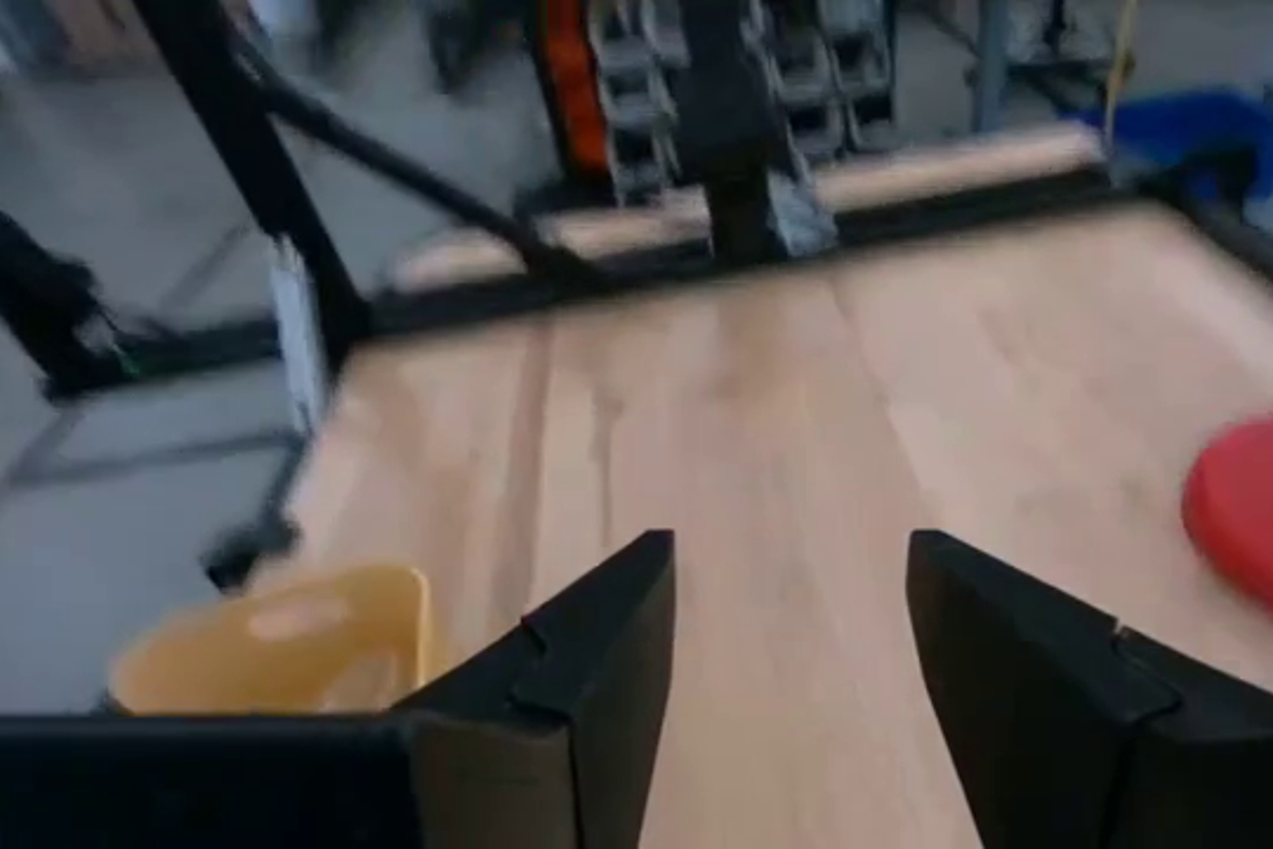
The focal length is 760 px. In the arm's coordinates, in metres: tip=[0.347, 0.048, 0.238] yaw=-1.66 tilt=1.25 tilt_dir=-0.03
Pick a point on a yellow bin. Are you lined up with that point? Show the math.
Yellow bin: pixel (317, 647)
Spot straight below the gripper: below the picture
Offset right in the picture ≈ -0.245 m
Offset up in the picture ≈ 0.149 m
Picture right, in the arm's axes = (cos(yaw), sin(yaw)) = (cos(-1.66), sin(-1.66)) = (-0.089, -0.996)
Picture up, in the arm's axes = (-sin(yaw), cos(yaw)) = (0.996, -0.089)
Move = offset right * picture right + offset up * picture up = -0.245 * (-0.089, -0.996) + 0.149 * (0.996, -0.089) = (0.170, 0.231) m
New position = tip + move = (0.347, 0.048) + (0.170, 0.231) = (0.517, 0.279) m
Length of the move = sqrt(0.170^2 + 0.231^2) = 0.287 m
Lined up (within 0.02 m)? 0.287 >= 0.02, so no
